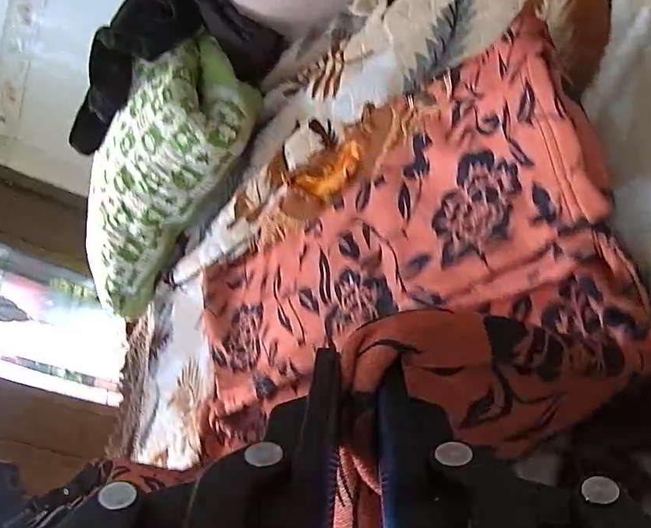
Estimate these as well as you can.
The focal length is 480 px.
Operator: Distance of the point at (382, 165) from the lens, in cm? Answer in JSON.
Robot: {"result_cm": 39.0}
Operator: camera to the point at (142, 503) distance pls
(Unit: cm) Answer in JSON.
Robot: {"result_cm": 7.3}
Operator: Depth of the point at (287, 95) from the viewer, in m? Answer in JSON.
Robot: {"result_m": 0.637}
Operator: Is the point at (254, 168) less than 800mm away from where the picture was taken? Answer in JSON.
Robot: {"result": true}
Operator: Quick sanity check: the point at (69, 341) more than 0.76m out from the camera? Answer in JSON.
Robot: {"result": true}
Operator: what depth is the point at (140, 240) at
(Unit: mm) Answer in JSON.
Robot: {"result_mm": 735}
